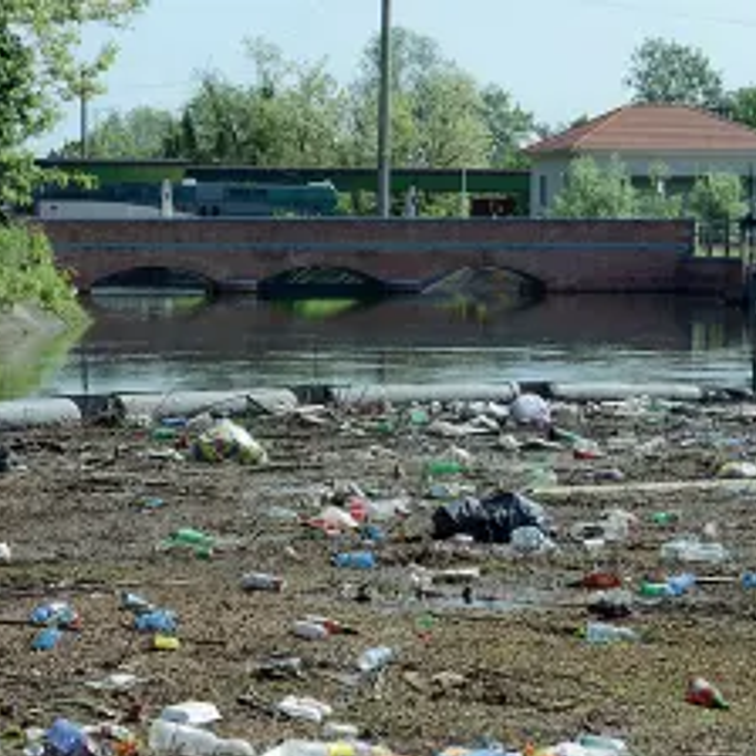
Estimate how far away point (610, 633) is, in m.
10.047
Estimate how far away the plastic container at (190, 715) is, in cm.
818.8
